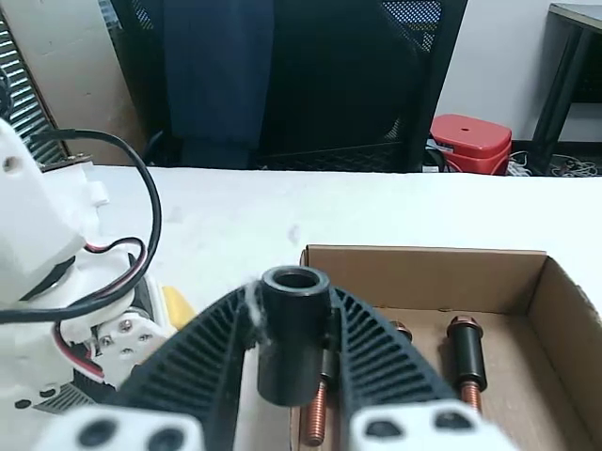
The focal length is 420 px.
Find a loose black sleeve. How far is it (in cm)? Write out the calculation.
Pixel: (293, 350)
Endpoints: (261, 336), (327, 336)
Size in the image = 327 - 261 = 66 px
Physical size ≈ 1.9 cm
Distance from the camera = focal length * physical size / size in the image = 420 * 1.9 / 66 = 12.1 cm
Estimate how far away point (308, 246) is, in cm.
25.2
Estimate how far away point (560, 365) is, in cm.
23.4
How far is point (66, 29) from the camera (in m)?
0.979
